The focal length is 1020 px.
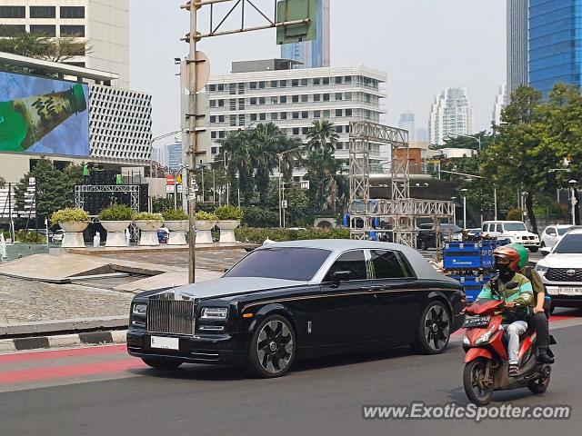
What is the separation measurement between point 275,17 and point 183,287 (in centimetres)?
1353

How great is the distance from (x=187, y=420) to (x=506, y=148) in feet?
215

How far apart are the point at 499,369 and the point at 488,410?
394 mm

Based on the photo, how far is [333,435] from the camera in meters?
8.27

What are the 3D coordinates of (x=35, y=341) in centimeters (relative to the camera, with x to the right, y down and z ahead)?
(-377, 184, 1513)

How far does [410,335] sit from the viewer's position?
44.2ft

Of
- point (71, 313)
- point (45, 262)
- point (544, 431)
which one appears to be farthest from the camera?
point (45, 262)

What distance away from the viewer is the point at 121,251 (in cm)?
3284

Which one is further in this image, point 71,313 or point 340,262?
point 71,313

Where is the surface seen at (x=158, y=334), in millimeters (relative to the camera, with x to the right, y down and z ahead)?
(-1507, 1331, 11648)

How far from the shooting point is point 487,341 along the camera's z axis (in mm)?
9297

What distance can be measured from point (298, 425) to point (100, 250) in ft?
79.7

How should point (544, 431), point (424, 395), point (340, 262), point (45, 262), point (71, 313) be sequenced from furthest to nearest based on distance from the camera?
1. point (45, 262)
2. point (71, 313)
3. point (340, 262)
4. point (424, 395)
5. point (544, 431)

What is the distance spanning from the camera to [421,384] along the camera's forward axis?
36.4 ft

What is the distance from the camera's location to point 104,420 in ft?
29.5

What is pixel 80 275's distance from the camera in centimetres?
2677

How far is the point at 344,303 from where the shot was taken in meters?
12.5

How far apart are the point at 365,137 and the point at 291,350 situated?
4149 cm

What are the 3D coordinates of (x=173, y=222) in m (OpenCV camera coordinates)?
(-4.26, 0.15, 37.00)

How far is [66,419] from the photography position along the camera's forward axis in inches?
357

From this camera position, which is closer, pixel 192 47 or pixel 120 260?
pixel 192 47

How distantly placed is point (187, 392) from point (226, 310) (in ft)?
3.75

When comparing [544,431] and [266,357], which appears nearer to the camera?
[544,431]
